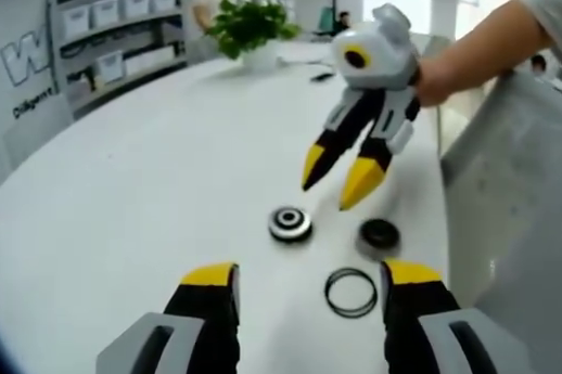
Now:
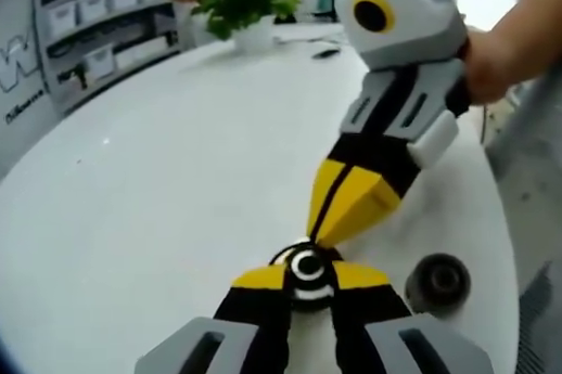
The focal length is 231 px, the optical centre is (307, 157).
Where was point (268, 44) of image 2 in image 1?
[272, 65]
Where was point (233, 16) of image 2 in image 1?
[242, 39]
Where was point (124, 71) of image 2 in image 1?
[133, 77]
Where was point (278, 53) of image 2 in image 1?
[280, 73]
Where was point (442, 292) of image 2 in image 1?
[376, 238]
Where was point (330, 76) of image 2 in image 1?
[323, 96]
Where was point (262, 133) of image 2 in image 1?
[266, 141]
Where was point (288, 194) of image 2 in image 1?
[283, 181]
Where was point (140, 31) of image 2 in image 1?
[149, 40]
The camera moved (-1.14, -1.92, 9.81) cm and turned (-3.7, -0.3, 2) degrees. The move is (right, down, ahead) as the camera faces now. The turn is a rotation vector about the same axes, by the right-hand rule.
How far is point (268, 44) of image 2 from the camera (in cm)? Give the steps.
Match in image 1: (272, 65)
Lens distortion: too large to triangulate
Estimated depth ≈ 72.7 cm
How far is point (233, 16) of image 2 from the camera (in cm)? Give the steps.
Match in image 1: (242, 39)
Lens distortion: too large to triangulate
Estimated depth ≈ 60.4 cm
